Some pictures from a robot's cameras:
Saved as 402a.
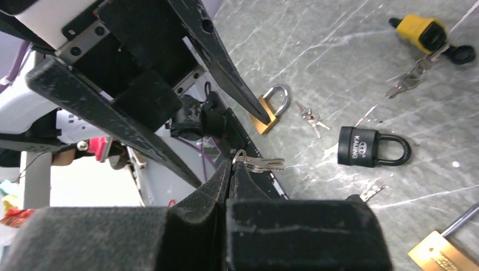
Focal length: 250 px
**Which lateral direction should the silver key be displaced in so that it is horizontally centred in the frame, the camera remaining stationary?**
left

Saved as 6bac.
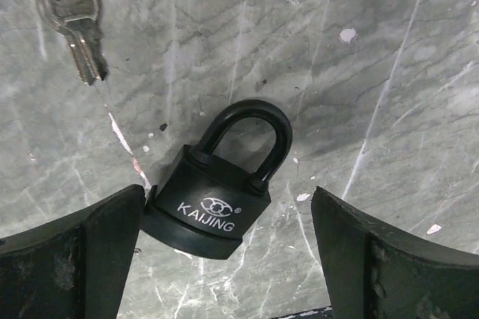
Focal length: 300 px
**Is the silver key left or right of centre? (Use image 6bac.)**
left

